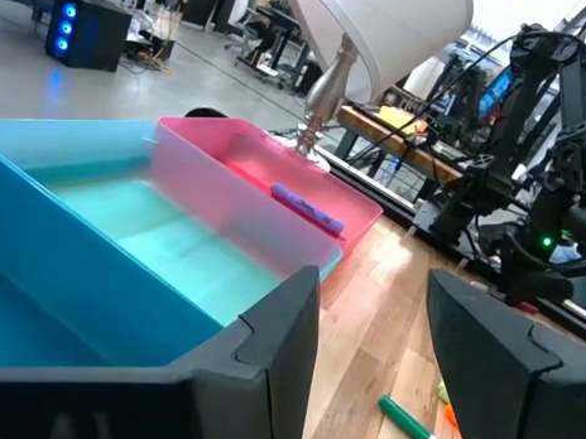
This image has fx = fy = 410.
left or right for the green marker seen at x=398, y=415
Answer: right
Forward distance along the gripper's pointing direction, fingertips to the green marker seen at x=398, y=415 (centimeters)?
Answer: 15.4
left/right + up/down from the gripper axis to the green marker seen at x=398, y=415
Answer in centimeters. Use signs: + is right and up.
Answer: (3.3, -20.3)
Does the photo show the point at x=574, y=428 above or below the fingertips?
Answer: below
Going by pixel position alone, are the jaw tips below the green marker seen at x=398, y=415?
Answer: no
